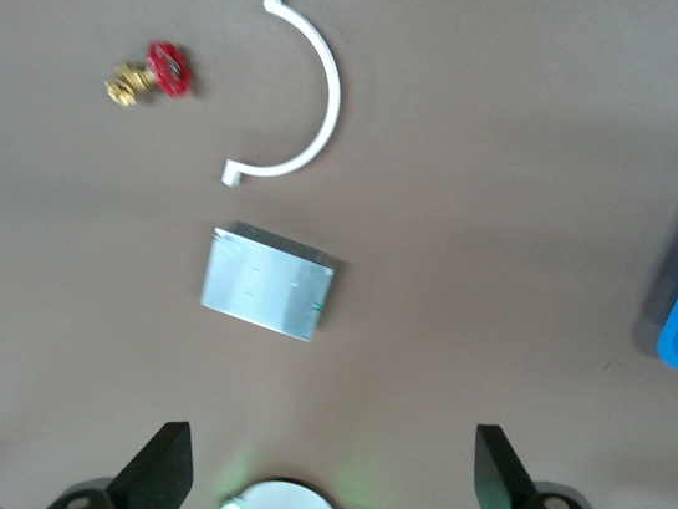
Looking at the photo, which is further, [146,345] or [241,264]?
[146,345]

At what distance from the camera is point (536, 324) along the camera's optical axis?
54.5cm

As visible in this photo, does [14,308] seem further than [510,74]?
Yes

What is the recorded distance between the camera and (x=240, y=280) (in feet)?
1.755

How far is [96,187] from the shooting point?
1.836 ft

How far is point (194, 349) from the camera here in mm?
625

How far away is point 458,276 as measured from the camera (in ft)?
1.763

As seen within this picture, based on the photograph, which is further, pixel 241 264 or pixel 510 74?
pixel 241 264

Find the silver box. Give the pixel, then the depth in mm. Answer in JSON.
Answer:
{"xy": [268, 283], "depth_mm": 531}

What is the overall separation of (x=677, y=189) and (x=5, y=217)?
748 mm

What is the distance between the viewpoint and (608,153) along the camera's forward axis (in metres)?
0.467

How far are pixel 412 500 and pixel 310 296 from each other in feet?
1.189

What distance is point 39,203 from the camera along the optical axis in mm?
578

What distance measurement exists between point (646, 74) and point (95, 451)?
2.758ft

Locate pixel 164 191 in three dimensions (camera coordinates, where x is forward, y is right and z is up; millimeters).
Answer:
(550, -194, 70)

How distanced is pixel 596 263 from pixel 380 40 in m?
0.325

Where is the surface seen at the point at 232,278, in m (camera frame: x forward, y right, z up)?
(0.536, -0.117, -0.026)

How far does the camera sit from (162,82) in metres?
0.462
